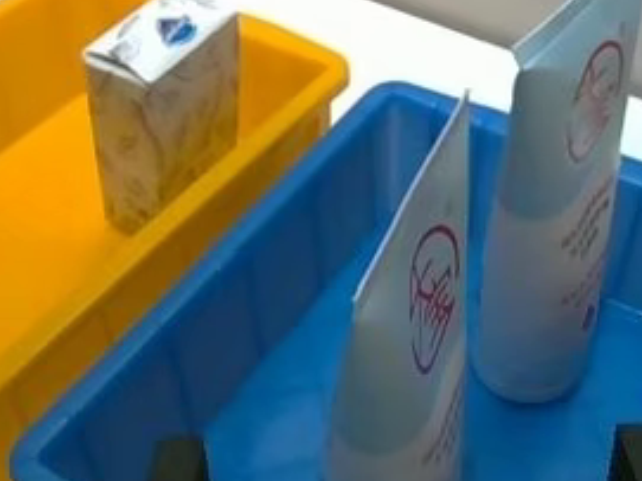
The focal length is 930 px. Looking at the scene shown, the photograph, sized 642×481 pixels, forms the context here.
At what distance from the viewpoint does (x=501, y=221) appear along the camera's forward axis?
0.30 metres

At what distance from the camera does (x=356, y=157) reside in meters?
0.40

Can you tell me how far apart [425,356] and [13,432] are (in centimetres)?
16.4

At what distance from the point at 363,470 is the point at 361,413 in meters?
0.02

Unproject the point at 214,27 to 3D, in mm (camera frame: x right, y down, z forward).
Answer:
(-42, -83, 385)

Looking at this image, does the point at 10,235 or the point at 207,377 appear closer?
the point at 207,377

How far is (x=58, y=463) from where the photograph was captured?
28.9cm

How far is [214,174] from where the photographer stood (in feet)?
1.22

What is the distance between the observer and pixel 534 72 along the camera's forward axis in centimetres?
24.3

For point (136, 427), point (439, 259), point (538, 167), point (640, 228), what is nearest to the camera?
point (439, 259)

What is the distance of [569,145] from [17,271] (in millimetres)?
269

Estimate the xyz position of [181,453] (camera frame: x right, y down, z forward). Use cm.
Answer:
(-2.5, 3.8, 16.3)

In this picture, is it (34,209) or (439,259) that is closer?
(439,259)

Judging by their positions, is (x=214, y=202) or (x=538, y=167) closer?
(x=538, y=167)

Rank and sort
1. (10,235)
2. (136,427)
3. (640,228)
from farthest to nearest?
1. (10,235)
2. (640,228)
3. (136,427)

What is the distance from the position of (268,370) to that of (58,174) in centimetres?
16.8

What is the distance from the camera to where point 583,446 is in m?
0.36

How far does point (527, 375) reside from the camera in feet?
1.16

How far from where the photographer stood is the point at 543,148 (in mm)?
266

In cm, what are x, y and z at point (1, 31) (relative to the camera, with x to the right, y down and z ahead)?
(-15.3, -9.9, 47.2)

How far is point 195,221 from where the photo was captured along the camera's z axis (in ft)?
1.17

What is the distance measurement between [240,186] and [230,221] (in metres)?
0.01

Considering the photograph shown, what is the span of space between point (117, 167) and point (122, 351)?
0.12 m
